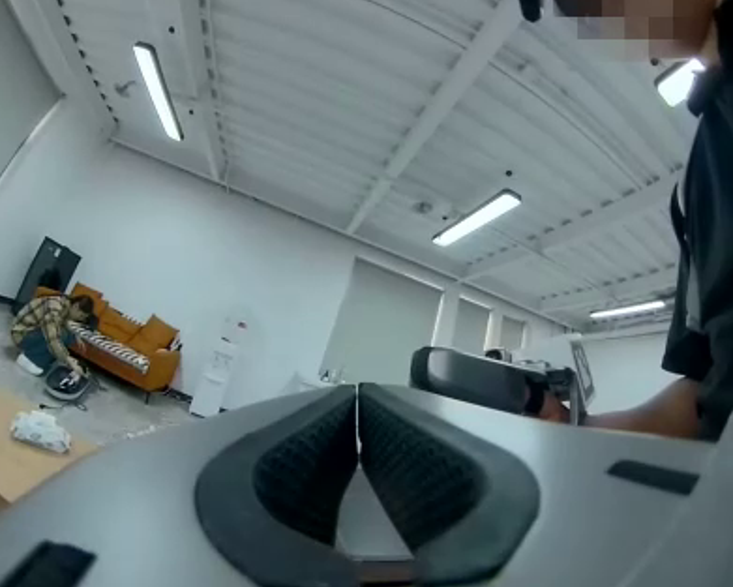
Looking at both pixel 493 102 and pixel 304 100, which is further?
pixel 304 100

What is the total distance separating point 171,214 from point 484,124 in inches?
150.45

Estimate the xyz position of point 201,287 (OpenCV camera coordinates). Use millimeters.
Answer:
(-2072, -24, 3239)

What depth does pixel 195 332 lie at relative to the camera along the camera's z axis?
313.8cm

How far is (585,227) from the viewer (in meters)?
2.371

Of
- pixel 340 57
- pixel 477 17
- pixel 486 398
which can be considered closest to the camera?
pixel 486 398

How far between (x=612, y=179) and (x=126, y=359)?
474.3 centimetres

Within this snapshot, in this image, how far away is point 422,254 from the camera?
162.04 inches

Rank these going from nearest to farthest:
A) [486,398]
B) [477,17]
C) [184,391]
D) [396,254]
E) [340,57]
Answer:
[486,398] → [477,17] → [340,57] → [184,391] → [396,254]

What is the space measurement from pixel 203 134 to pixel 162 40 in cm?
105.0

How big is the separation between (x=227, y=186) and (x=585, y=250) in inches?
183.66

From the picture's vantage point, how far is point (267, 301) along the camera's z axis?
3.492 meters

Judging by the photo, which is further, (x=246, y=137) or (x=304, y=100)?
(x=246, y=137)

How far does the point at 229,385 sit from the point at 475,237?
3.545 m

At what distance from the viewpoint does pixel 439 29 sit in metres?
1.189

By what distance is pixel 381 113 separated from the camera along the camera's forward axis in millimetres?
1950

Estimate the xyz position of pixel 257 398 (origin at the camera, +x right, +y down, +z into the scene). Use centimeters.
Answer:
(-130.3, 130.7, 325.8)

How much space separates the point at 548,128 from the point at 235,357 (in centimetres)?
364.6

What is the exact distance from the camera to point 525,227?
2.868 meters

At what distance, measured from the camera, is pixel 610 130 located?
4.685 feet

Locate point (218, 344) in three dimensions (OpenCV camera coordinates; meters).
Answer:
(-1.643, 0.603, 2.941)

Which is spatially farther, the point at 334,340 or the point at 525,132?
the point at 334,340

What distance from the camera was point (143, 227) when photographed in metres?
3.054
